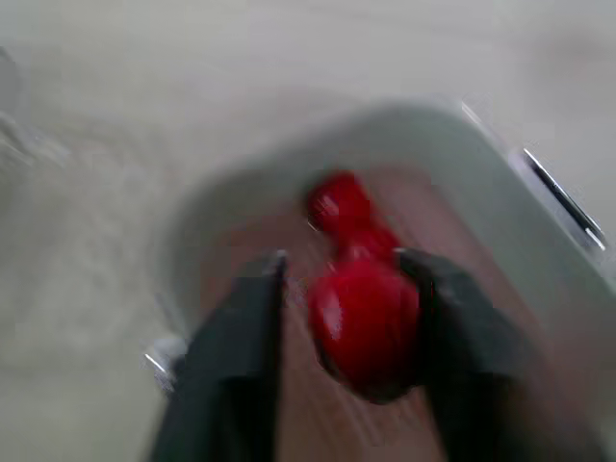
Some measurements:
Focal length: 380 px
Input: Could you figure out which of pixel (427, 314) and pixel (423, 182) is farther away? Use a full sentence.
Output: Out of pixel (427, 314) and pixel (423, 182), the one further from the camera is pixel (423, 182).
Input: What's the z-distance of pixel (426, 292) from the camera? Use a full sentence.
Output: Pixel (426, 292) has a depth from the camera of 7.6 centimetres.
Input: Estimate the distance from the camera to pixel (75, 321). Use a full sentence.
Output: The estimated depth of pixel (75, 321) from the camera is 19.4 centimetres.
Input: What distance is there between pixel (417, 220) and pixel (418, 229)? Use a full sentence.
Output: A string stretched from pixel (417, 220) to pixel (418, 229) would measure 0.5 centimetres.
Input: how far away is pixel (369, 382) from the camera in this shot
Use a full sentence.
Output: Pixel (369, 382) appears at a camera distance of 7.5 centimetres.
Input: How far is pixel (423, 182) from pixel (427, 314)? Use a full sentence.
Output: The direct distance between pixel (423, 182) and pixel (427, 314) works out to 13.3 centimetres.
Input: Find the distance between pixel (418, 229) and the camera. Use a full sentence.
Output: Relative to the camera, pixel (418, 229) sits at a depth of 18.9 centimetres.
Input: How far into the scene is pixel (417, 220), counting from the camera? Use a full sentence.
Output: By my estimate, pixel (417, 220) is 19.1 centimetres from the camera.
